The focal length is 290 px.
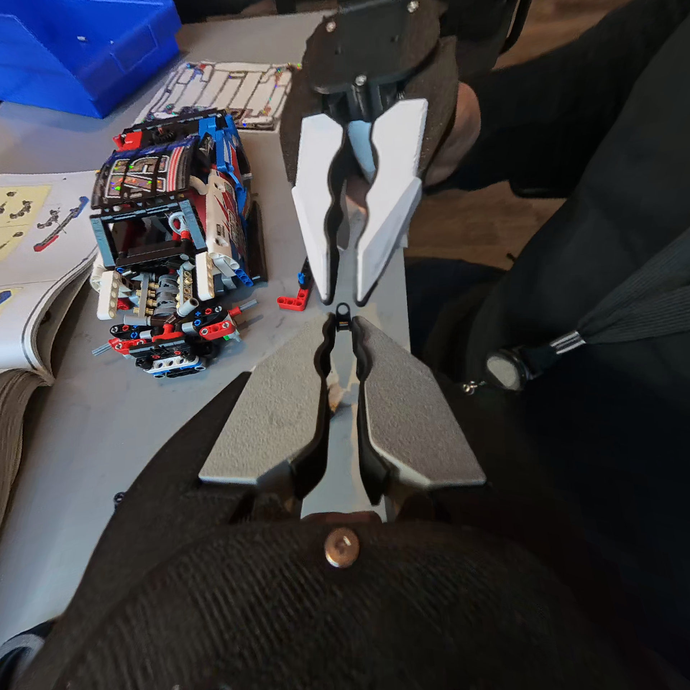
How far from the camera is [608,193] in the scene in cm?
15.1

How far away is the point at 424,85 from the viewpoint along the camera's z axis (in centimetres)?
14.0

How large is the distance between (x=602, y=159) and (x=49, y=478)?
0.401 metres

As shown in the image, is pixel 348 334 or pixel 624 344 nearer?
pixel 624 344

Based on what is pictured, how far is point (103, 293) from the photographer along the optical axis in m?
0.210

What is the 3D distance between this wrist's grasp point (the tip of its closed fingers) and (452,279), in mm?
246

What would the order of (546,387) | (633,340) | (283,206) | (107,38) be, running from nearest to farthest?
(633,340)
(546,387)
(283,206)
(107,38)

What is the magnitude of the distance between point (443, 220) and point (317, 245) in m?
1.199

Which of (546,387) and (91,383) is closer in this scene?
(546,387)

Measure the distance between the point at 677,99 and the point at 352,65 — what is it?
14.7cm

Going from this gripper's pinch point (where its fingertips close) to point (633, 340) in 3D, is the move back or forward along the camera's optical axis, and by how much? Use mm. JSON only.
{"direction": "back", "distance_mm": 26}

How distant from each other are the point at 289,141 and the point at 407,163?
70 mm

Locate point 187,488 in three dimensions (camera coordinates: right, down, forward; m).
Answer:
(-0.034, 0.031, 0.062)

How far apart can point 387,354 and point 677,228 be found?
13.2cm

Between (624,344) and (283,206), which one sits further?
(283,206)

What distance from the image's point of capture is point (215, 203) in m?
0.235

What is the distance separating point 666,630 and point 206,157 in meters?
0.402

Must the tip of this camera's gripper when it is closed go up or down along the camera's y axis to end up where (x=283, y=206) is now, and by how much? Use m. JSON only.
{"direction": "up", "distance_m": 0.127}

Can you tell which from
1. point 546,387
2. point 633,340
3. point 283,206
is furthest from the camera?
point 283,206

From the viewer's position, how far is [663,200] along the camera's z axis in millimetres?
124

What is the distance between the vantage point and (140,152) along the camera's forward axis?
24.1 cm

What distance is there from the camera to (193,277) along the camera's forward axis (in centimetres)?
23.0

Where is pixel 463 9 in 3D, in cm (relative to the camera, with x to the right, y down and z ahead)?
(32.6, -92.4, 79.7)

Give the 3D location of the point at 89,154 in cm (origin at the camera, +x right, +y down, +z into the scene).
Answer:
(-31.9, -23.8, 36.2)

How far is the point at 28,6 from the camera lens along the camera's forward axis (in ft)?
1.528

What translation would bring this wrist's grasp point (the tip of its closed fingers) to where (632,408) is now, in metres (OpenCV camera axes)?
(0.129, 0.044, -0.022)

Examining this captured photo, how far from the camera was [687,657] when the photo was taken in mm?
123
